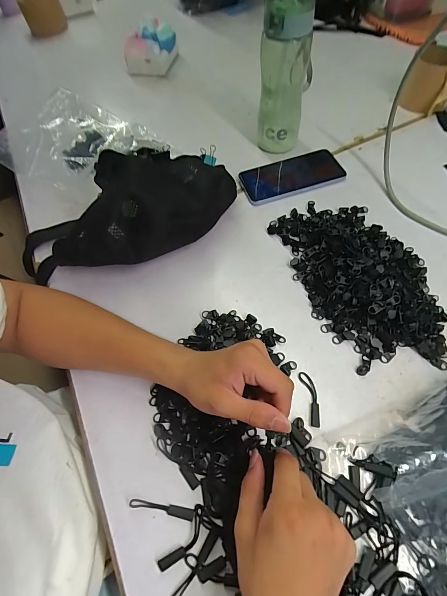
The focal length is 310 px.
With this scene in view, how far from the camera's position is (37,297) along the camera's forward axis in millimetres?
330

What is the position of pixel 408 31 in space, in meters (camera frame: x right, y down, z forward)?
(0.440, -0.634, 0.740)

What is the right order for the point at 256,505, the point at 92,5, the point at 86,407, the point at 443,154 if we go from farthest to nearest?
the point at 92,5
the point at 443,154
the point at 86,407
the point at 256,505

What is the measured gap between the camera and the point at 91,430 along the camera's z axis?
1.083 feet

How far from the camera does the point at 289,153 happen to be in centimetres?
54.9

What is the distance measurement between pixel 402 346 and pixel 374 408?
82mm

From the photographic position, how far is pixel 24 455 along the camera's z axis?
30.2 cm

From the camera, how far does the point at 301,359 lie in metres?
0.36

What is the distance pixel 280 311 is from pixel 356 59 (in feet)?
2.37

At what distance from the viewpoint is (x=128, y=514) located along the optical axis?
0.950 ft

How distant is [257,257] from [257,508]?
29.6 cm

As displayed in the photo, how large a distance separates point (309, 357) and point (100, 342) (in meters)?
0.23

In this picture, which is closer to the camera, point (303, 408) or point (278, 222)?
point (303, 408)

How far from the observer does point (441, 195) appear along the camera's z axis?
18.59 inches

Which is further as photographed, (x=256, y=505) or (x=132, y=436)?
(x=132, y=436)

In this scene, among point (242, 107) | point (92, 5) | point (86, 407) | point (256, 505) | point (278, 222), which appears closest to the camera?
point (256, 505)

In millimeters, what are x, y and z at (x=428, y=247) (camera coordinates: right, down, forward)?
(282, -70, 428)

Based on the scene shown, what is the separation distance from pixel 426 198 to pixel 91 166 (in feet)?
1.73

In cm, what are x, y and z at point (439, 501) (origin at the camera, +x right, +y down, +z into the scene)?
(18.7, 17.5, 26.8)

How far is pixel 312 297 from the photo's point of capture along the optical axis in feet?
1.30

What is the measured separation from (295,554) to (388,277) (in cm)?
30.0

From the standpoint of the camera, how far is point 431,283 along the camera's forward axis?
39.8 cm

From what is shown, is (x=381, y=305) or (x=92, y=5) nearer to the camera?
(x=381, y=305)
